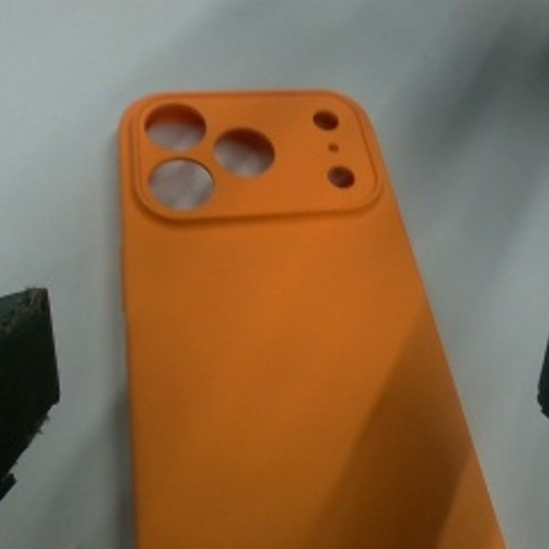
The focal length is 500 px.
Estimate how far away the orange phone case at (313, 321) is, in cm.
12.2
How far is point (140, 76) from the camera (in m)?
0.162
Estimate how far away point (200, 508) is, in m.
0.099
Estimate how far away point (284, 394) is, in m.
0.111
